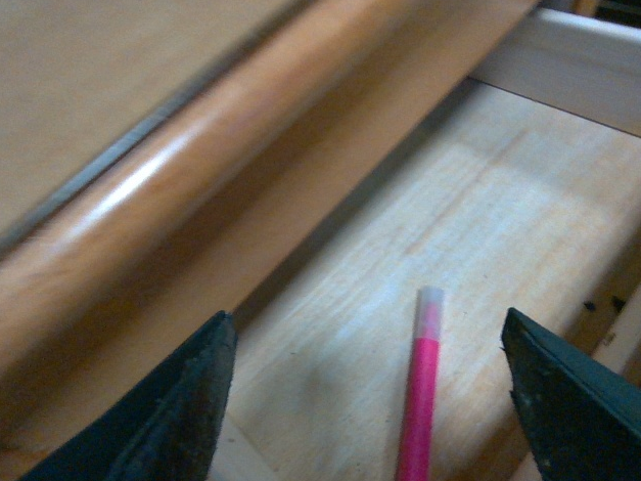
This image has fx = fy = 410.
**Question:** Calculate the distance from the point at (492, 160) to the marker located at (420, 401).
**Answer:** ~196 mm.

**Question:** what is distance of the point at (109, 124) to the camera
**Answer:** ~111 mm.

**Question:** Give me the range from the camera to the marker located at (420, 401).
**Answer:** ~233 mm.

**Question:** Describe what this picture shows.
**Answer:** Two black gripper fingers reach into an open wooden drawer that has a slim pink stick-like item with a whitish tip in it.

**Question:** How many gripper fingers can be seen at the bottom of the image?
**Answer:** Two gripper fingers

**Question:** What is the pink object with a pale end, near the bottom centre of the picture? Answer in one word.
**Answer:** Marker

